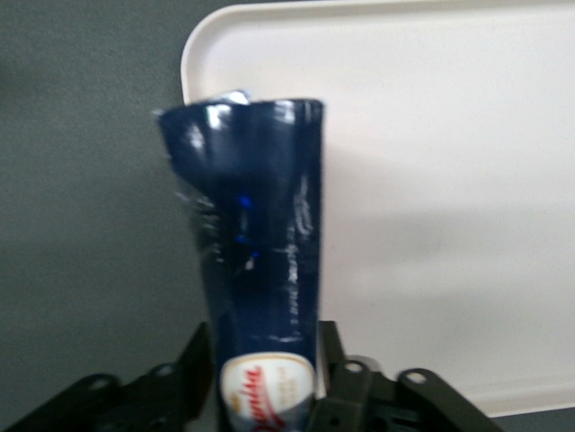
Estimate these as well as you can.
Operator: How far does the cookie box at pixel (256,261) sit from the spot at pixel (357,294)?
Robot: 0.138 m
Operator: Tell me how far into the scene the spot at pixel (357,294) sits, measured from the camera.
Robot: 0.224 m
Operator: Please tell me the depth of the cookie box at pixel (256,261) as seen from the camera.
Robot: 0.102 m
